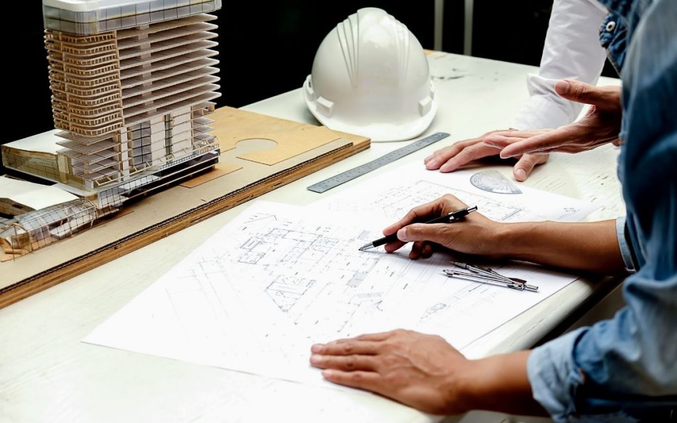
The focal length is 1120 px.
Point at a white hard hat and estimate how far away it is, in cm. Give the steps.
Position in the image: (371, 79)
Edges: (332, 30), (416, 135)
Apparent size = sqrt((416 - 332)**2 + (135 - 30)**2) = 134 px
Real size ~ 22.3 cm
Distance = focal length * real size / apparent size = 1120 * 22.3 / 134 = 186.4 cm
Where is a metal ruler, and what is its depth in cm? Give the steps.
Position in the image: (375, 163)
Edges: (311, 190), (447, 133)
Apparent size = sqrt((447 - 311)**2 + (190 - 133)**2) = 147 px
Real size ~ 22.8 cm
Distance = focal length * real size / apparent size = 1120 * 22.8 / 147 = 173.7 cm
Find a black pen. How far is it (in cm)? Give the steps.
Position in the image: (434, 221)
Edges: (359, 249), (476, 207)
Apparent size = sqrt((476 - 359)**2 + (249 - 207)**2) = 124 px
Real size ~ 15.4 cm
Distance = focal length * real size / apparent size = 1120 * 15.4 / 124 = 139.1 cm
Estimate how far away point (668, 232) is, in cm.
102.4
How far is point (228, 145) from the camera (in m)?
1.76
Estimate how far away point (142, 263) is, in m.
1.40
